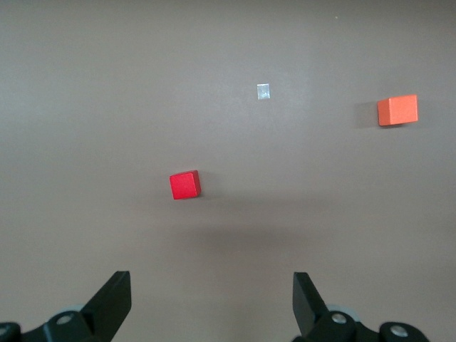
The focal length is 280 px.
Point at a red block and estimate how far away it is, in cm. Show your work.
Pixel: (186, 187)
Edges: (183, 173), (187, 197)
Size in pixels = √((187 − 183)² + (197 − 173)²) = 24 px
True size ≈ 5.0 cm
Distance from the camera = focal length × true size ÷ size in pixels = 280 × 5.0 ÷ 24 = 58.3 cm
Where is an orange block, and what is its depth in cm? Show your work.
Pixel: (400, 110)
Edges: (396, 96), (399, 123)
Size in pixels = √((399 − 396)² + (123 − 96)²) = 27 px
True size ≈ 5.0 cm
Distance from the camera = focal length × true size ÷ size in pixels = 280 × 5.0 ÷ 27 = 51.9 cm
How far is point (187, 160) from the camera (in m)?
0.593
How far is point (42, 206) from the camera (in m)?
0.630
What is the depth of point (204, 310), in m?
0.632
